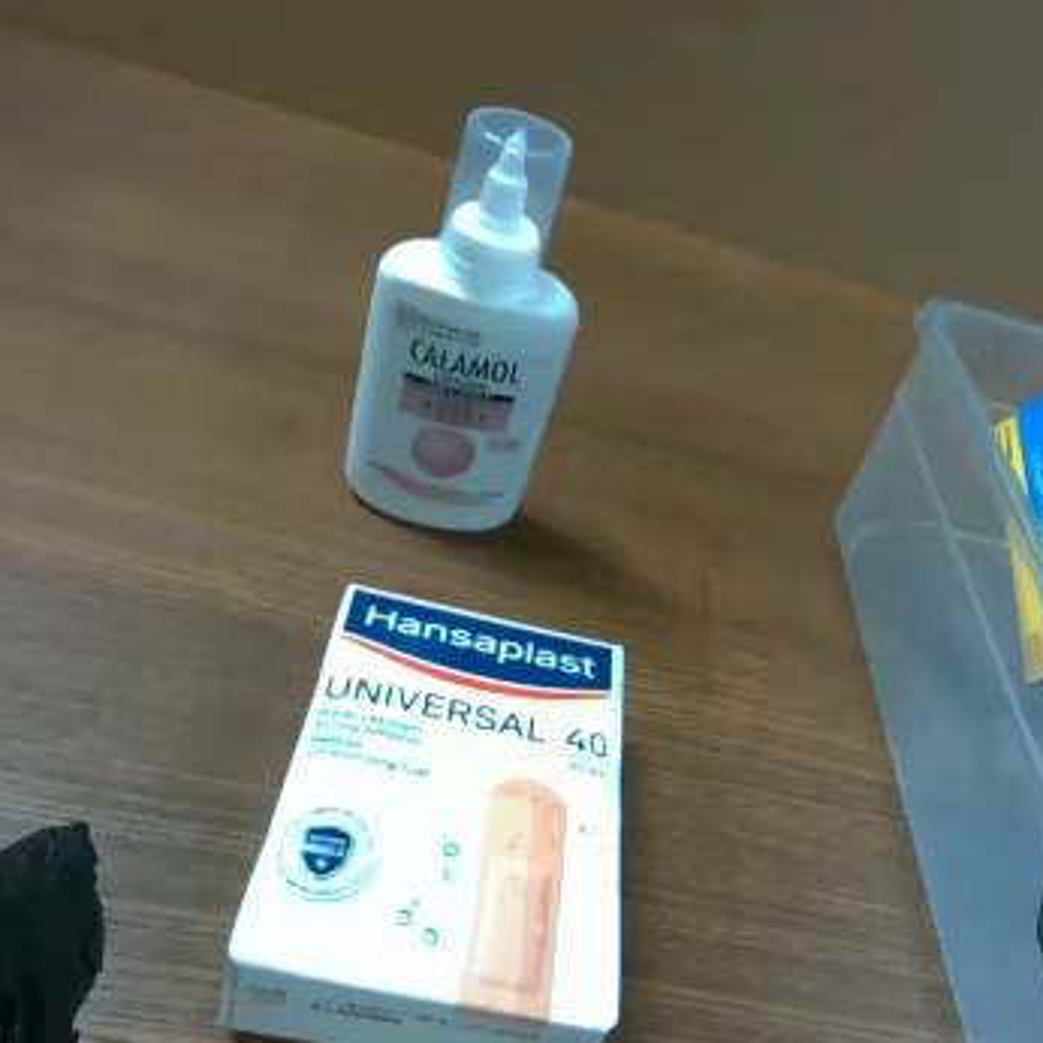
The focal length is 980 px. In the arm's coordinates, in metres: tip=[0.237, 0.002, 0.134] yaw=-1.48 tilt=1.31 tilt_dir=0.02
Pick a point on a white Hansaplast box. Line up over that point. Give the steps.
White Hansaplast box: at (426, 948)
Spot straight below the gripper: below the image
Gap right in the image: about 0.001 m
Gap up in the image: about 0.046 m
Image right, in the arm's axes = (cos(yaw), sin(yaw)) = (cos(-1.48), sin(-1.48)) = (0.091, -0.996)
Image up, in the arm's axes = (-sin(yaw), cos(yaw)) = (0.996, 0.091)
Move = gap right * image right + gap up * image up = 0.001 * (0.091, -0.996) + 0.046 * (0.996, 0.091) = (0.046, 0.003) m
New position = tip + move = (0.237, 0.002) + (0.046, 0.003) = (0.283, 0.005) m
Distance to move = sqrt(0.046^2 + 0.003^2) = 0.046 m
Lined up before moving (within 0.02 m)? 0.046 >= 0.02, so no
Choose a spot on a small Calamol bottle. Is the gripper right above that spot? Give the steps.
Small Calamol bottle: at (471, 315)
Spot straight below the gripper: below the image
Gap right in the image: about -0.015 m
Gap up in the image: about 0.207 m
Image right, in the arm's axes = (cos(yaw), sin(yaw)) = (cos(-1.48), sin(-1.48)) = (0.091, -0.996)
Image up, in the arm's axes = (-sin(yaw), cos(yaw)) = (0.996, 0.091)
Move = gap right * image right + gap up * image up = -0.015 * (0.091, -0.996) + 0.207 * (0.996, 0.091) = (0.205, 0.034) m
New position = tip + move = (0.237, 0.002) + (0.205, 0.034) = (0.442, 0.036) m
Distance to move = sqrt(0.205^2 + 0.034^2) = 0.208 m
Lined up (within 0.02 m)? 0.208 >= 0.02, so no
